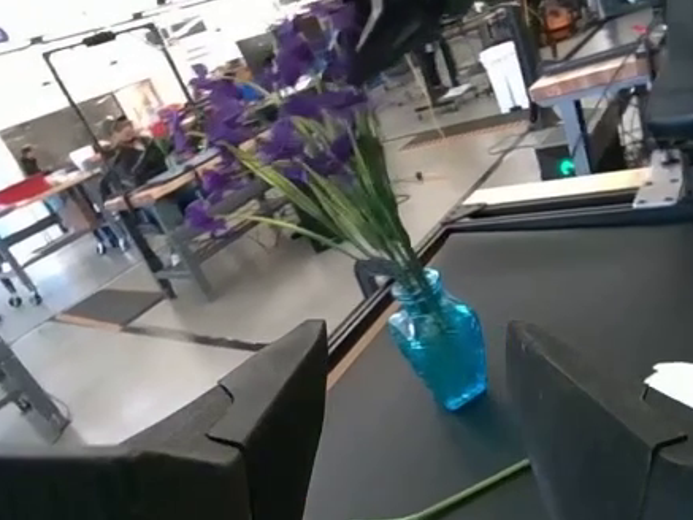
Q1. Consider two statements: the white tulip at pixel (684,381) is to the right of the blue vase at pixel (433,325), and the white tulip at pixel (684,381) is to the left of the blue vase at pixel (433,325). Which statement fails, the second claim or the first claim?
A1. The second claim

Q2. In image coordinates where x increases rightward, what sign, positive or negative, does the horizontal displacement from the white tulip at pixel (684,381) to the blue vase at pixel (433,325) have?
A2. Negative

